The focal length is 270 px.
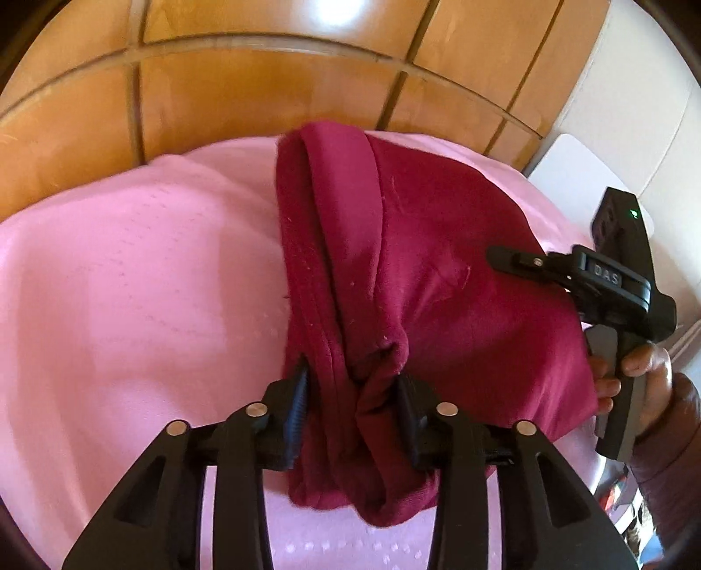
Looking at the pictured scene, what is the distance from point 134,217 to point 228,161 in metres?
0.120

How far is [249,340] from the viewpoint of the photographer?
0.529 ft

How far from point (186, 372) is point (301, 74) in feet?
1.126

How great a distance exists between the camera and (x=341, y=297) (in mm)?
121

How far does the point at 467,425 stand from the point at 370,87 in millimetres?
411

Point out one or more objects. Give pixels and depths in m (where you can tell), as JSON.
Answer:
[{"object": "wooden headboard", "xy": [271, 88], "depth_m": 0.248}, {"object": "dark red garment", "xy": [438, 280]}, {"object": "pink bedcover", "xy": [144, 280], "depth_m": 0.155}]

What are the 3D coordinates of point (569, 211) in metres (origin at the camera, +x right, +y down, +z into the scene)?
(0.807, -0.316, 0.722)

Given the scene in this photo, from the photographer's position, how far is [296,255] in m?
0.134

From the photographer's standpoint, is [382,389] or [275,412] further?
[382,389]

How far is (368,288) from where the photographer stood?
11.8 centimetres

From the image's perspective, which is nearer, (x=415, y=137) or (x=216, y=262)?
(x=216, y=262)

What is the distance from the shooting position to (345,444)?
99 millimetres

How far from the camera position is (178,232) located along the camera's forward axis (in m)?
0.180

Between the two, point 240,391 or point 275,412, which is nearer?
point 275,412

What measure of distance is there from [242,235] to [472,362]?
0.187 meters

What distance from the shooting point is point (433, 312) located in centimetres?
14.4

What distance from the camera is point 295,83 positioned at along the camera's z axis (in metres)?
0.256

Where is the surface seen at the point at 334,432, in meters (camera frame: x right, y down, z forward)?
(-0.007, 0.055, 0.100)
